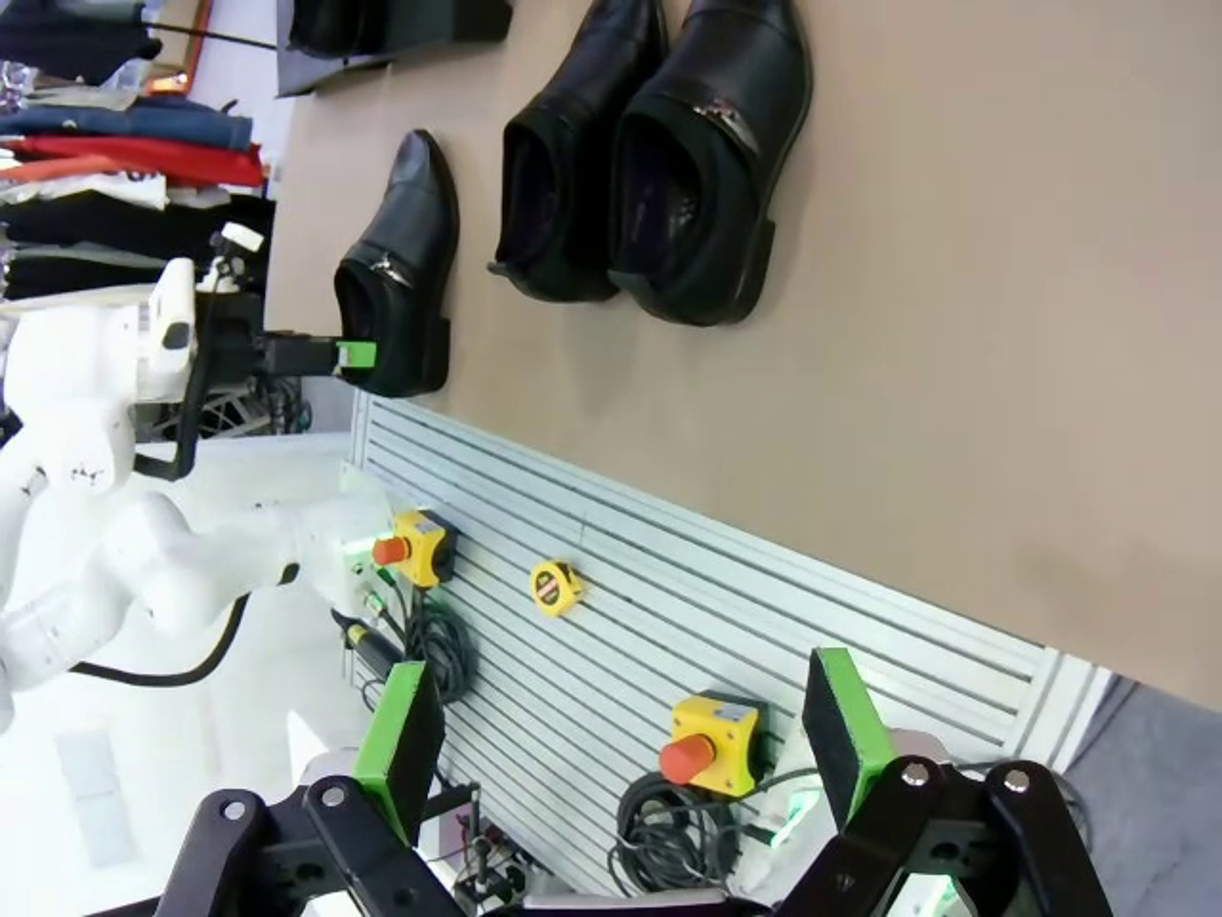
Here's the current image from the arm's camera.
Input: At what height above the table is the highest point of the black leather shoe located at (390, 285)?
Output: 0.089m
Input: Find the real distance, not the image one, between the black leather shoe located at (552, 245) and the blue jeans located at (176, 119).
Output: 1.631m
